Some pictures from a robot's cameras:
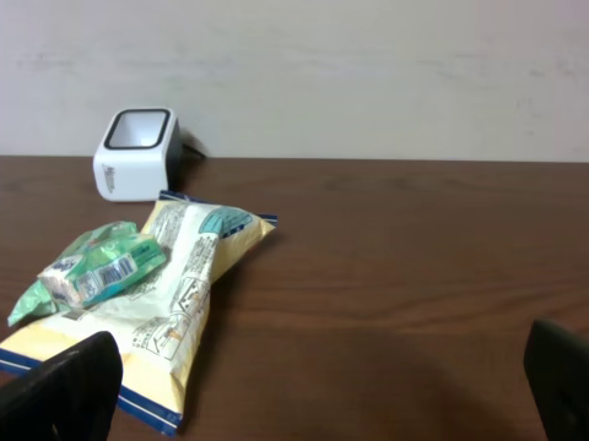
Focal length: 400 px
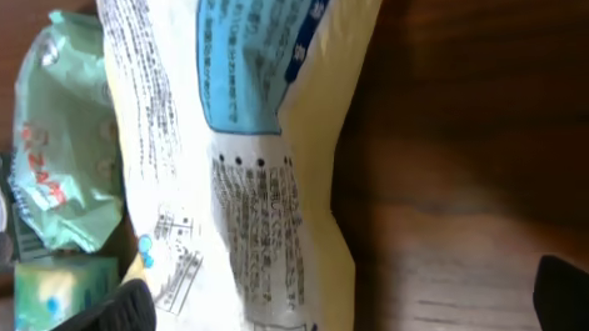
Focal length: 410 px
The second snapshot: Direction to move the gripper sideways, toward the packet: left.
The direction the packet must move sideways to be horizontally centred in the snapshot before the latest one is right.
